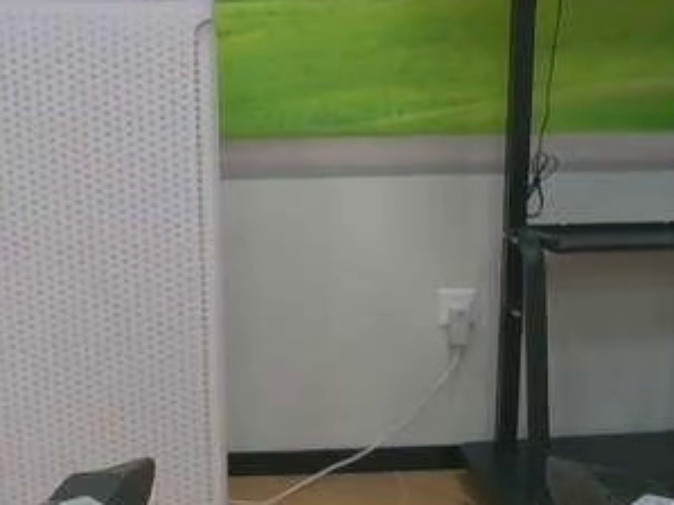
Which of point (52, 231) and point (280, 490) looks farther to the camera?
point (280, 490)

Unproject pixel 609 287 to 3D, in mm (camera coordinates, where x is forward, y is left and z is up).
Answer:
(2019, -614, -79)

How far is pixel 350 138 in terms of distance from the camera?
1.901m

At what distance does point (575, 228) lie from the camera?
6.184ft

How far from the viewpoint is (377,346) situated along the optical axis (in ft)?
6.541

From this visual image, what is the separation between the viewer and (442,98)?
190.3 centimetres

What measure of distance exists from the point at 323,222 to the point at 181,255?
58.8cm

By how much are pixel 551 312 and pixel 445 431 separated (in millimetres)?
365

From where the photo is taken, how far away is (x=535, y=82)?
1.913m

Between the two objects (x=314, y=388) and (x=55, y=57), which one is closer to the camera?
(x=55, y=57)

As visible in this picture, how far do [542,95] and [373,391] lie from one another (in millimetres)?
748

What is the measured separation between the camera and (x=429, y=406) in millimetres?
2033

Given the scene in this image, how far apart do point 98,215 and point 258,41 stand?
65.0 centimetres

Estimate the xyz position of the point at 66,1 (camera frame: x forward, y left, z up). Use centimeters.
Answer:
(129.9, 39.8, 37.0)

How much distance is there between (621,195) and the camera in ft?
6.502

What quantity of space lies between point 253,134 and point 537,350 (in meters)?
0.731

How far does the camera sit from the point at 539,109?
6.326 ft

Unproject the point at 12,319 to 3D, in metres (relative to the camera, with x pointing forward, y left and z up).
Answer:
(1.375, 0.510, -0.105)

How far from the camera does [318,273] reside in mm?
1950

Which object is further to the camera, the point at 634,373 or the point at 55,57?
the point at 634,373

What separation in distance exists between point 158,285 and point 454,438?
0.941 meters
